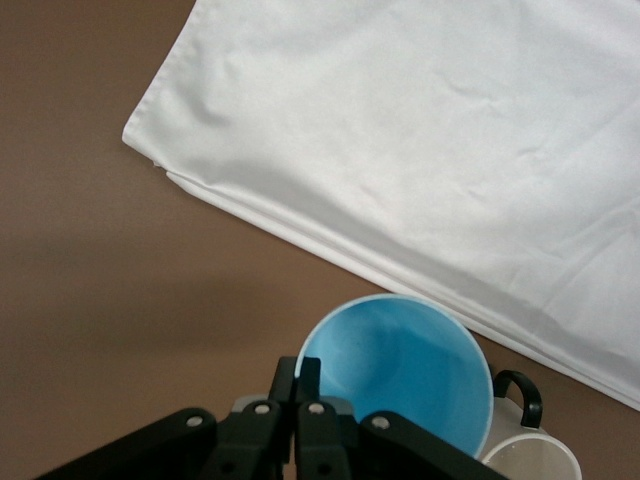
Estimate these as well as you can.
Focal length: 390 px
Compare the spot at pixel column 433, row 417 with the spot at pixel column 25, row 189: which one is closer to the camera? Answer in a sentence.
It's the spot at pixel column 433, row 417.
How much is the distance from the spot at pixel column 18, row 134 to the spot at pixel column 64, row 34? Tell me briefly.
About 4.0 inches apart.
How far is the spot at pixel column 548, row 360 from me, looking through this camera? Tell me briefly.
15.7 inches, roughly.
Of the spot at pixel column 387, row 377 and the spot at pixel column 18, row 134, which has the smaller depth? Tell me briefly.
Looks like the spot at pixel column 387, row 377.
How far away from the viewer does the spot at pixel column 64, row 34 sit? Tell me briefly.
Somewhere near 14.0 inches.
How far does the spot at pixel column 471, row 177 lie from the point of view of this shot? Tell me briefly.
Roughly 14.9 inches from the viewpoint.
